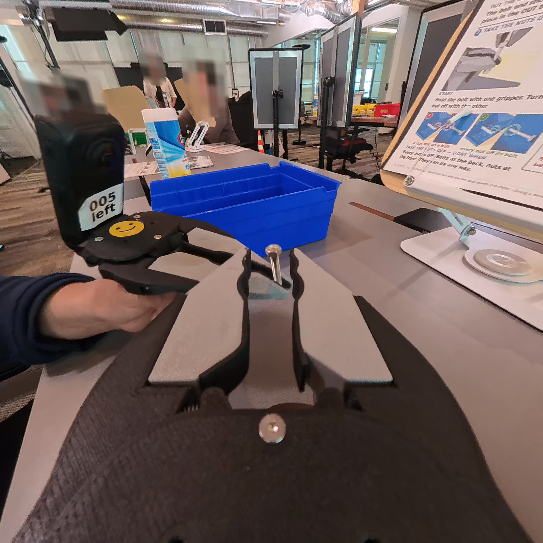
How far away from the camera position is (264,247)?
0.38 meters

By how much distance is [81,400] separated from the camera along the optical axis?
210 mm

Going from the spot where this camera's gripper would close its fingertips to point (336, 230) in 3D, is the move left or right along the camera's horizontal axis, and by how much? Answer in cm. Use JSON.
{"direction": "right", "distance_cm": 12.8}

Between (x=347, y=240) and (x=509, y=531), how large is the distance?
40.2cm

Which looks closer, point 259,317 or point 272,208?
point 259,317

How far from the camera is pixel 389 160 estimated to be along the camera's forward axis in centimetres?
33.2

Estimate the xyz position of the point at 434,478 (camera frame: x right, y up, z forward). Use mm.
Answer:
(31, -39, 43)

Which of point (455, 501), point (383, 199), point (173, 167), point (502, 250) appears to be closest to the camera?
point (455, 501)

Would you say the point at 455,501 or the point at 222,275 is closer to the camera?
the point at 455,501

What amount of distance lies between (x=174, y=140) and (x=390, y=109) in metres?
2.69

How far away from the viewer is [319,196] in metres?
0.35

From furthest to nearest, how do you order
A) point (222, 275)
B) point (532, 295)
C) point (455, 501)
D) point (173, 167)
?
point (173, 167), point (532, 295), point (222, 275), point (455, 501)

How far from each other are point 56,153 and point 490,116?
392 mm

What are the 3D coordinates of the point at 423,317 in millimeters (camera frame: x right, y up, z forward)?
(178, -53, 266)

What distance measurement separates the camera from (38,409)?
8.13 inches

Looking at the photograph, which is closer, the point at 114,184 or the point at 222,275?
the point at 222,275

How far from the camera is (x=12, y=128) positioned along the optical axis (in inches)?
176.94

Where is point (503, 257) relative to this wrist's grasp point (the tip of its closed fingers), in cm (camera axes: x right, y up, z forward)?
(33.7, 0.6, 17.7)

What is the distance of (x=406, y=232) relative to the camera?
0.43 metres

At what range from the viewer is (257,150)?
227.6 centimetres

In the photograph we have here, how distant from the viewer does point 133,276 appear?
155 millimetres

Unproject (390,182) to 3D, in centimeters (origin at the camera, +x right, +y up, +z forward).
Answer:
(17.3, 12.9, 33.1)

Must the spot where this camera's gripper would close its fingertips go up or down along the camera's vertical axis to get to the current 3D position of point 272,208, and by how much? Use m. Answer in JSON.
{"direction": "up", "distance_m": 0.077}

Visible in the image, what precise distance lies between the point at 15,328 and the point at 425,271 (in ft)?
1.56

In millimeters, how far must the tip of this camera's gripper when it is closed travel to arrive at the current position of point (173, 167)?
622

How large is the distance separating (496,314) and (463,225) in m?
0.17

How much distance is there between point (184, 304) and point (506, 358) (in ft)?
0.99
